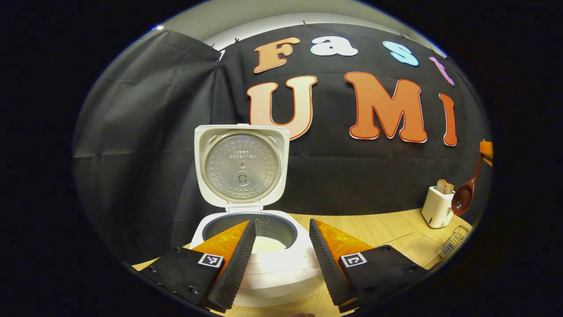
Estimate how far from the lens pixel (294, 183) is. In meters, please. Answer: 0.575 meters
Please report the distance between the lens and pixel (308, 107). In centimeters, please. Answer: 49.4 centimeters
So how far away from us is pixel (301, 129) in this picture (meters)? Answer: 0.518 meters
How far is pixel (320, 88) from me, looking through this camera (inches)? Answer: 18.1 inches
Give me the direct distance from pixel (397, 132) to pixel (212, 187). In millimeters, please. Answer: 654 millimeters
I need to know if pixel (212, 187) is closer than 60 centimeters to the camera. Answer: yep
